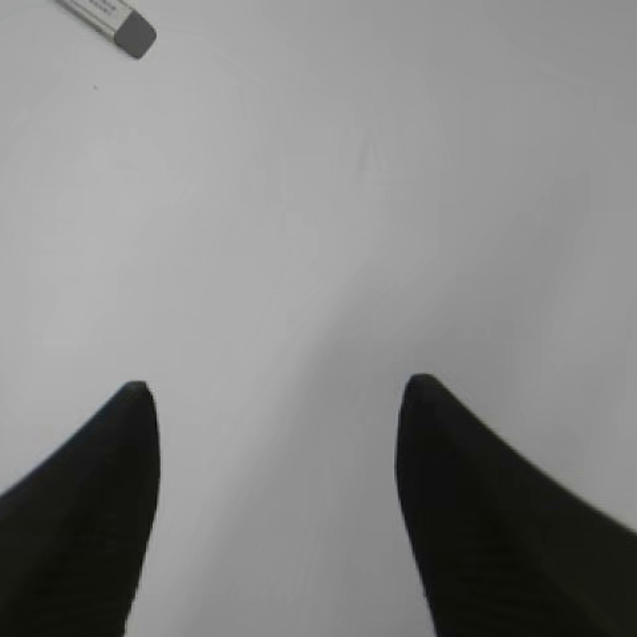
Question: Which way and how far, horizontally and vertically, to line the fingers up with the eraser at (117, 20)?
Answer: Go 0.066 m to the left and 0.064 m up.

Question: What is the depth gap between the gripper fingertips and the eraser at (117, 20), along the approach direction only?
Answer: Looks like 0.204 m.

